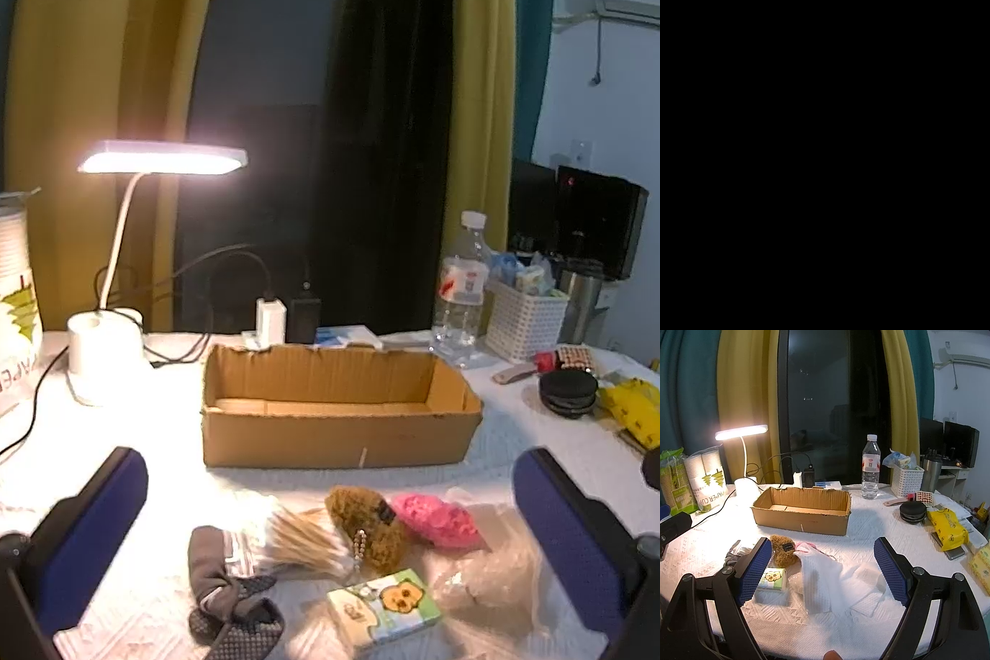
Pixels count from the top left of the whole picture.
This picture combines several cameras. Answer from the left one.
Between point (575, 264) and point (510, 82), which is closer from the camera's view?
point (575, 264)

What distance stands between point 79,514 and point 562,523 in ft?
0.342

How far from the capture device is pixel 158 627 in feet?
0.722

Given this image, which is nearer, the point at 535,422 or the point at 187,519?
the point at 187,519

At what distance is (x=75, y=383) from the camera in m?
0.442

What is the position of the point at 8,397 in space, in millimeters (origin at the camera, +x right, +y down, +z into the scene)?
(-334, 70, 366)

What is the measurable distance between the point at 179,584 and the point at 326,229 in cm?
94.8

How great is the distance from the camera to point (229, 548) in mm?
258

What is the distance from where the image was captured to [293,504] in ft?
1.156

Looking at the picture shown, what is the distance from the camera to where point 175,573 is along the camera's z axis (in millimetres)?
264

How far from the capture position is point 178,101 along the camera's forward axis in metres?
0.563

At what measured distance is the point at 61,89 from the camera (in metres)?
0.437

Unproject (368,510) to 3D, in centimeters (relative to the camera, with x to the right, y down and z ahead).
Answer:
(2.8, 13.1, 30.2)

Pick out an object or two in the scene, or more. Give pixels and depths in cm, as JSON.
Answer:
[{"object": "brown plush toy", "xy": [366, 514], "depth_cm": 29.8}, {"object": "grey sock", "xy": [227, 613], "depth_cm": 21.6}, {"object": "cotton swabs", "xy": [301, 540], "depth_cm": 28.1}]

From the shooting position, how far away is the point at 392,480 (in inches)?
15.63

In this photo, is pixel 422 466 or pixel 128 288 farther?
pixel 128 288

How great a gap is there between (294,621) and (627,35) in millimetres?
2673

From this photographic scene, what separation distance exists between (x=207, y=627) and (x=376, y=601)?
0.108m
